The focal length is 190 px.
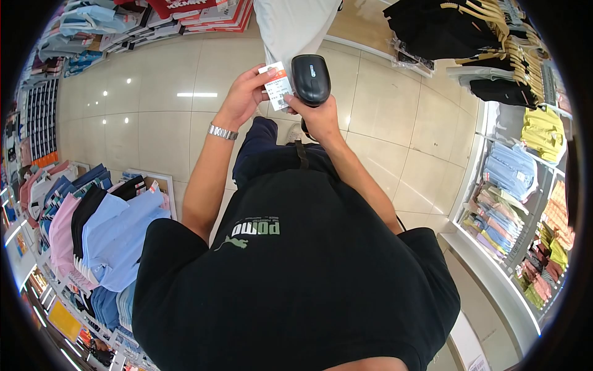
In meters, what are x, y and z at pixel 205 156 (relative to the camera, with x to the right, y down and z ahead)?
(-0.163, -0.053, 0.336)

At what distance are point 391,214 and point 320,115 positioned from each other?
266 mm

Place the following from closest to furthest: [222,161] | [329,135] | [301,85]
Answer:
[301,85]
[329,135]
[222,161]

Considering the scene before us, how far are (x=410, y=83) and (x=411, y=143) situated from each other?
1.604 ft

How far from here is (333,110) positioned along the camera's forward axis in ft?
1.047

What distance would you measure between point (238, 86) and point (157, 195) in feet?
3.600

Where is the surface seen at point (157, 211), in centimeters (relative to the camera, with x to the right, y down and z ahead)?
(-90.8, 18.6, 105.4)

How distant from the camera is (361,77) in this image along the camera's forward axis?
1.123 metres

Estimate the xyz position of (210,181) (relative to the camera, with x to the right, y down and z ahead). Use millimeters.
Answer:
(-156, -6, 351)

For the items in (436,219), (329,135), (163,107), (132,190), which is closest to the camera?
(329,135)

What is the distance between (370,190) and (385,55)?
1213 mm

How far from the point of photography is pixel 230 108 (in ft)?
0.995

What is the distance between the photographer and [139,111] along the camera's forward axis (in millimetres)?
1102

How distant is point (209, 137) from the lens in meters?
0.330

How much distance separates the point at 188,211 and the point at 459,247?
219.1cm

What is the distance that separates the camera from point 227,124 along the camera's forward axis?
326mm

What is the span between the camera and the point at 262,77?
0.294m

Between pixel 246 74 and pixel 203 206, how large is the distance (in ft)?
0.893

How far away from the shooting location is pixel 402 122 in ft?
4.031

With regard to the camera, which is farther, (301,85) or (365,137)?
(365,137)

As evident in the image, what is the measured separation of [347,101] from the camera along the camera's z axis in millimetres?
1203

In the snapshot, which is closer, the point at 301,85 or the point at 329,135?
the point at 301,85
